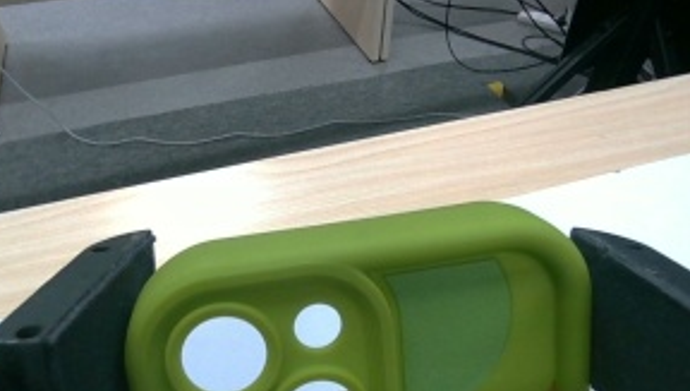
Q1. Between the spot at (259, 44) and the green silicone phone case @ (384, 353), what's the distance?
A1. 186.6 centimeters

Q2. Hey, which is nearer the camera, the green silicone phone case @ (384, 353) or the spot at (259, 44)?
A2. the green silicone phone case @ (384, 353)

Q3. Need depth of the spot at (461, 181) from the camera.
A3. 32.4 centimeters

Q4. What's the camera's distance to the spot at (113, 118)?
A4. 150.0 centimeters

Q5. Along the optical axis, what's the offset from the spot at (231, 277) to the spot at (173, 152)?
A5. 132.3 centimeters

